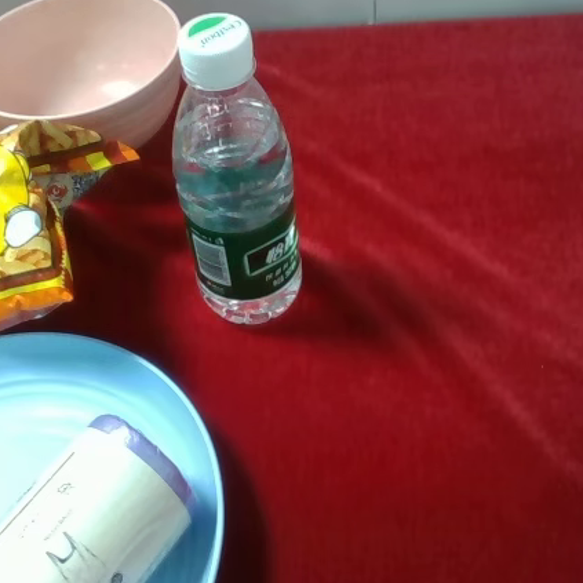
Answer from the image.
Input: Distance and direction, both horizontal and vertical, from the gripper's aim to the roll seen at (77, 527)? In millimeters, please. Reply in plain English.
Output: Move the gripper 69 mm left and 143 mm down.
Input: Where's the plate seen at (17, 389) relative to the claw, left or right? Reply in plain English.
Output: Left, that's it.
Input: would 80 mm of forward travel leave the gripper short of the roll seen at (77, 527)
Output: yep
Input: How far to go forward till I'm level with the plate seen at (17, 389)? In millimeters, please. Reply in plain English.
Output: 275 mm.
